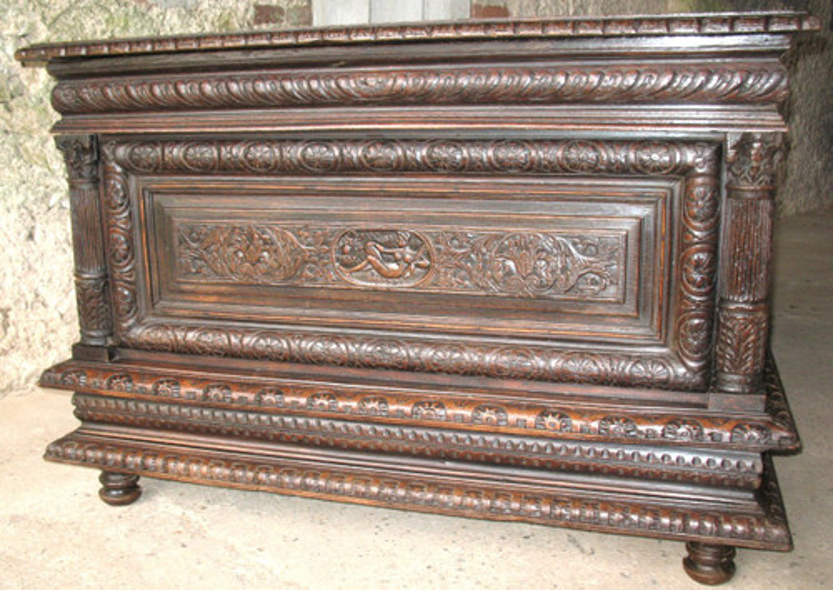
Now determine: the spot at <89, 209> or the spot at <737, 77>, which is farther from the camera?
The spot at <89, 209> sits farther back.
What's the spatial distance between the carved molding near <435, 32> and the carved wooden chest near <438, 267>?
Best guess: 1.4 ft.
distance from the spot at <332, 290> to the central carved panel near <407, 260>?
I'd say 0.5 ft.
